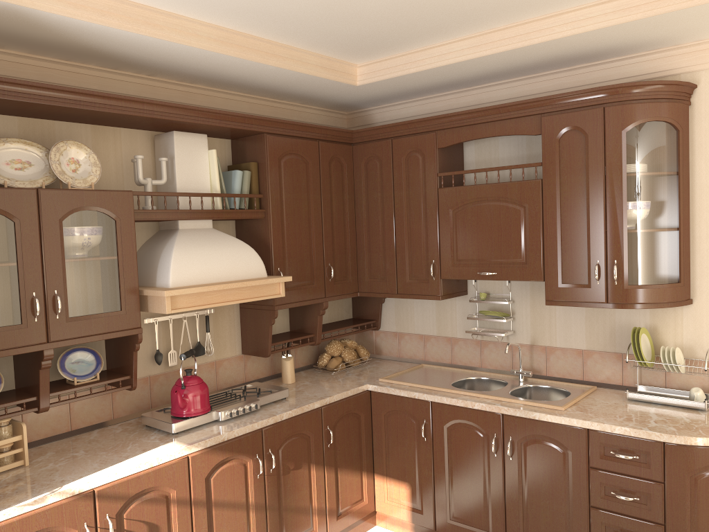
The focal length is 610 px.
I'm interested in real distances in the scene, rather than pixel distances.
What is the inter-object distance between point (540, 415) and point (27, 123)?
260 centimetres

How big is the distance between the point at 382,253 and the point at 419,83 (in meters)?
1.00

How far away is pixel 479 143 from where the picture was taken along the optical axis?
3.58 meters

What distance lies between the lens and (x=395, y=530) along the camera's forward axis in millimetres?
3451

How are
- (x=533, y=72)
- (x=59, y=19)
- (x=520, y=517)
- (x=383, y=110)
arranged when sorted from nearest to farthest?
1. (x=59, y=19)
2. (x=520, y=517)
3. (x=533, y=72)
4. (x=383, y=110)

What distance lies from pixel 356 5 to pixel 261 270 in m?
1.36

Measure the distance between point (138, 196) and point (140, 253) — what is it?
342mm

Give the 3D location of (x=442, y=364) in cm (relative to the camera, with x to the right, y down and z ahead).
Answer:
(55, 61, 383)

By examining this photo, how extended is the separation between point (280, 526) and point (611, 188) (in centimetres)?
223

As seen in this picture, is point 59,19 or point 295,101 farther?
point 295,101

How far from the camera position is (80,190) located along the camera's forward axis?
249cm

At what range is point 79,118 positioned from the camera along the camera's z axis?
8.83 ft

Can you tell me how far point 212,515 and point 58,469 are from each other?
0.67 m

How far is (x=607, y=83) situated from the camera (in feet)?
10.1

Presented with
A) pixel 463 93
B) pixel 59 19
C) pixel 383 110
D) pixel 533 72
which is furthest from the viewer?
pixel 383 110

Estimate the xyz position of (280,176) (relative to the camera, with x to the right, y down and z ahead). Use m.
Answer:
(-0.40, -0.48, 3.34)

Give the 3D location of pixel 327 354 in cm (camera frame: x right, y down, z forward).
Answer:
(-17, 55, 381)

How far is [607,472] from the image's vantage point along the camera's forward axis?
2.64 m

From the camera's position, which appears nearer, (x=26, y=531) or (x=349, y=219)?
(x=26, y=531)

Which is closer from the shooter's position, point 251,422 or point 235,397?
point 251,422

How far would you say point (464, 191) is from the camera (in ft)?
10.9

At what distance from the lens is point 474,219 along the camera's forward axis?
3297mm

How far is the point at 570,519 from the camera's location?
9.08 ft
